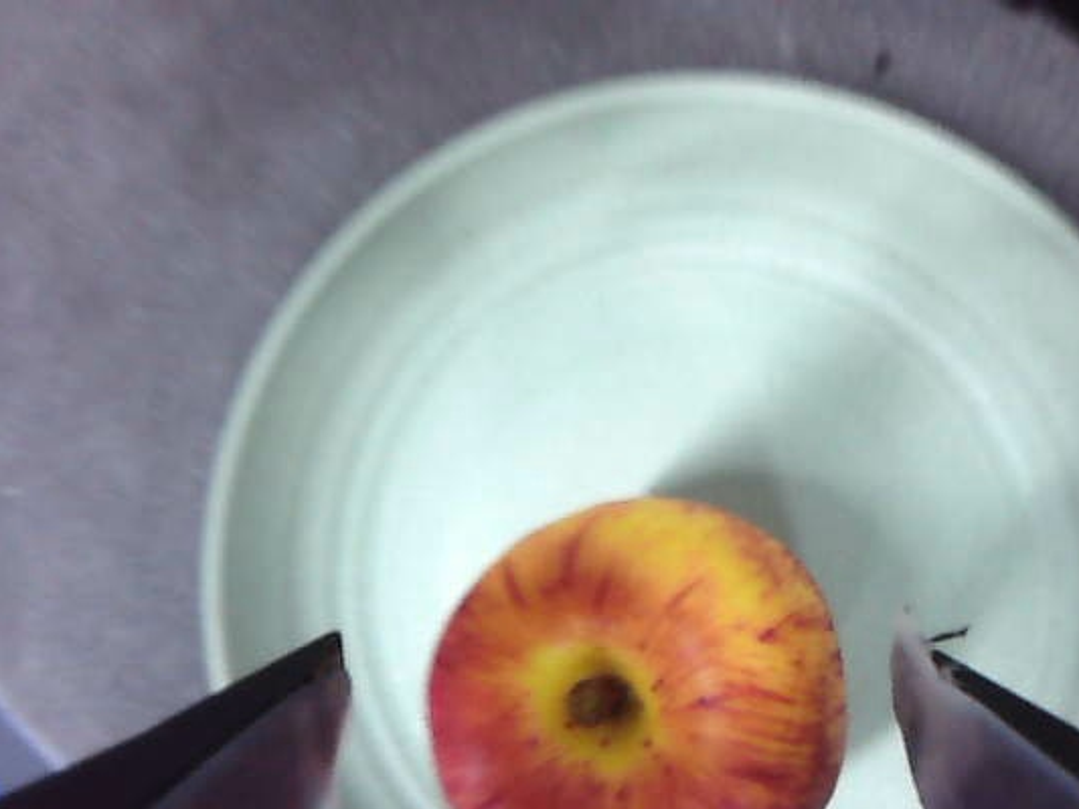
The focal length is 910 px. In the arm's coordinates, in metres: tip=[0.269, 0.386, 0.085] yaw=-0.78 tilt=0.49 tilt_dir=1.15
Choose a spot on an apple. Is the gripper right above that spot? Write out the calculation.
Apple: pixel (636, 696)
Where the gripper would land: (629, 656)
Offset right in the image ≈ 0.001 m
Offset up in the image ≈ -0.006 m
Image right, in the arm's axes = (cos(yaw), sin(yaw)) = (cos(-0.78), sin(-0.78)) = (0.711, -0.703)
Image up, in the arm's axes = (-sin(yaw), cos(yaw)) = (0.703, 0.711)
Move = offset right × image right + offset up × image up = 0.001 × (0.711, -0.703) + (-0.006) × (0.703, 0.711) = (-0.004, -0.005) m
Goal = tip + move = (0.269, 0.386) + (-0.004, -0.005) = (0.265, 0.381) m
Length of the move = √((-0.004)² + (-0.005)²) = 0.006 m
Lined up (within 0.02 m)? 0.006 < 0.02, so yes
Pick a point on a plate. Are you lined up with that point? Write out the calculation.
Plate: pixel (762, 298)
Where the gripper would land: (629, 656)
Offset right in the image ≈ 0.017 m
Offset up in the image ≈ 0.071 m
Image right, in the arm's axes = (cos(yaw), sin(yaw)) = (cos(-0.78), sin(-0.78)) = (0.711, -0.703)
Image up, in the arm's axes = (-sin(yaw), cos(yaw)) = (0.703, 0.711)
Move = offset right × image right + offset up × image up = 0.017 × (0.711, -0.703) + 0.071 × (0.703, 0.711) = (0.062, 0.039) m
Goal = tip + move = (0.269, 0.386) + (0.062, 0.039) = (0.331, 0.425) m
Length of the move = √(0.062² + 0.039²) = 0.073 m
Lined up (within 0.02 m)? 0.073 ≥ 0.02, so no
